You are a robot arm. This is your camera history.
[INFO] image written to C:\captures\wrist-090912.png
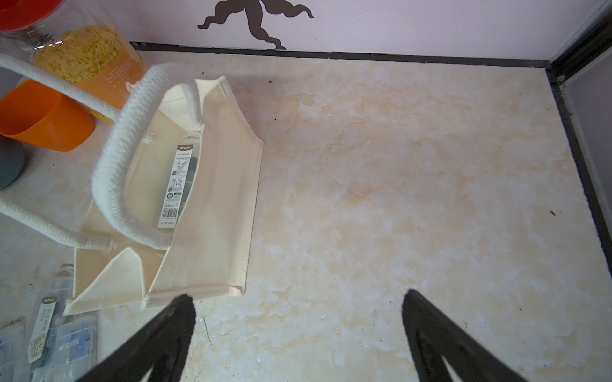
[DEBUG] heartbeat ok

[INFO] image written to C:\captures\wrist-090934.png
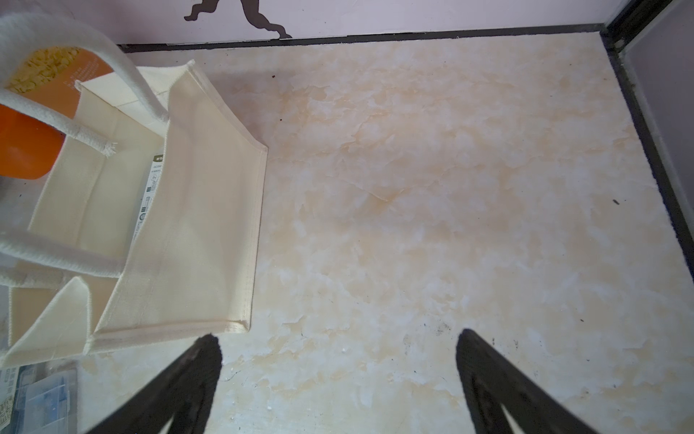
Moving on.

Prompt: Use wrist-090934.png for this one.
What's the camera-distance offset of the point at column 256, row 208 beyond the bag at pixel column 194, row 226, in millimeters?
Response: 107 millimeters

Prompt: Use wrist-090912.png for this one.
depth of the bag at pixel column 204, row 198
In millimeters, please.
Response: 231 millimeters

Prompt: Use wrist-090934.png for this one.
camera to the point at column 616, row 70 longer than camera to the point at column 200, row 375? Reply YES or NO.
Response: YES

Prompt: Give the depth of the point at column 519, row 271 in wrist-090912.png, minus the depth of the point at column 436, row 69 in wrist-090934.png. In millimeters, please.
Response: -95 millimeters

